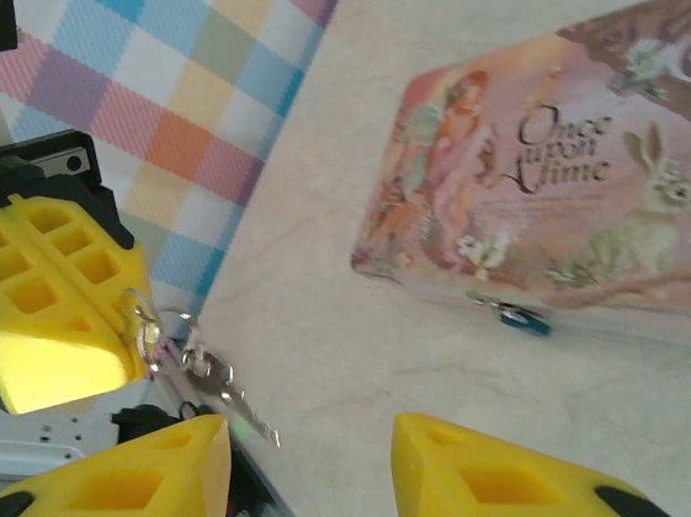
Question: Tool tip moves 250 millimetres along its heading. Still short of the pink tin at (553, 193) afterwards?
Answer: no

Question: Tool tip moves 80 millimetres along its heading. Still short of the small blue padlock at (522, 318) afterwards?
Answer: yes

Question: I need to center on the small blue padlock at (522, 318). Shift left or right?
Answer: Right, that's it.

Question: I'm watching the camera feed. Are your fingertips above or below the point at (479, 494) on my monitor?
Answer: The fingertips appear above the point at (479, 494) in the image.

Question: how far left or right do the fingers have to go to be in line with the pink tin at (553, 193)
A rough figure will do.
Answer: 14 centimetres right to line up with the pink tin at (553, 193).

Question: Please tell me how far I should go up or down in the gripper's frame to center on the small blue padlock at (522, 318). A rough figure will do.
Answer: The up/down move of the end effector in its own frame that lines it up with the small blue padlock at (522, 318) is 10 centimetres down.

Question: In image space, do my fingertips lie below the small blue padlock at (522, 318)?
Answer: Yes.

